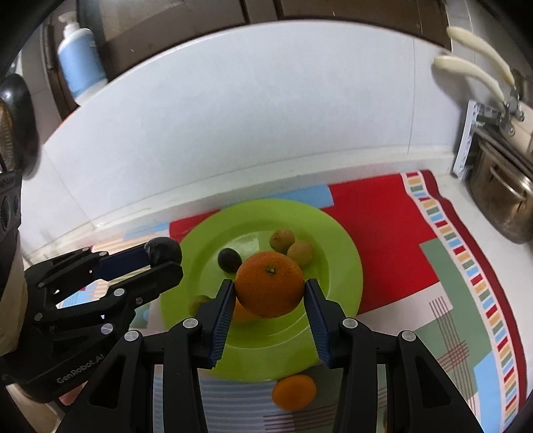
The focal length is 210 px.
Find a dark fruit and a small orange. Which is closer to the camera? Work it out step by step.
Dark fruit: pixel (229, 259), depth ~ 21.5 cm
Small orange: pixel (293, 391), depth ~ 11.6 cm
Comparison: 11.6 < 21.5
Answer: small orange
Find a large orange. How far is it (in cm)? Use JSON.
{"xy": [269, 288], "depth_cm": 10.2}
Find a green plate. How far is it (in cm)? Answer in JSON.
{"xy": [343, 266], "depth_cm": 19.3}
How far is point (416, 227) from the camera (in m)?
0.221
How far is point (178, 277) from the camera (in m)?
0.130
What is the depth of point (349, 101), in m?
0.210
